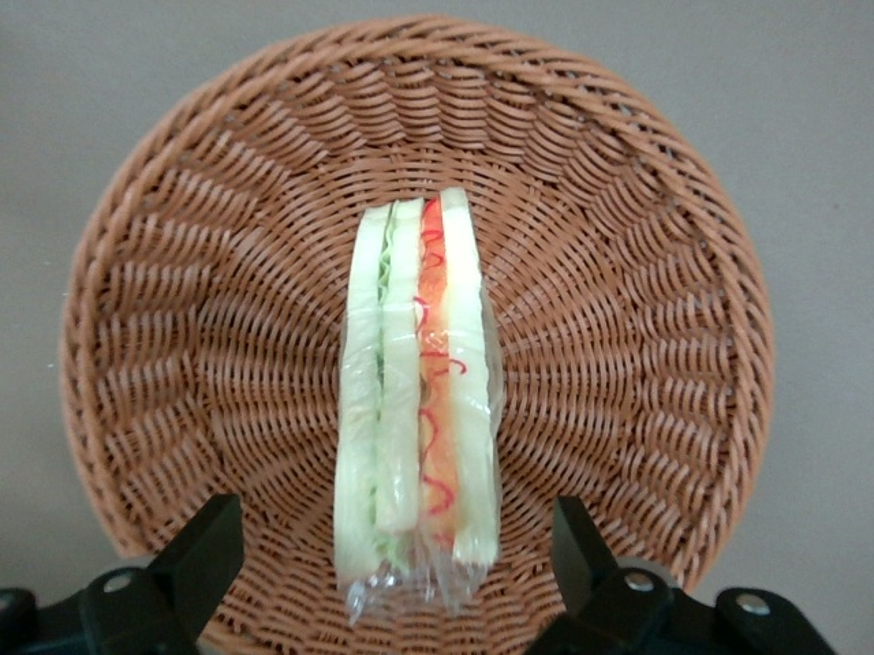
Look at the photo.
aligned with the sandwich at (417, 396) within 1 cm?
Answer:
no
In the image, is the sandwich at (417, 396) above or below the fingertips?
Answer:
above
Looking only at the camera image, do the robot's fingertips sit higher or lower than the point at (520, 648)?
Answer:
higher
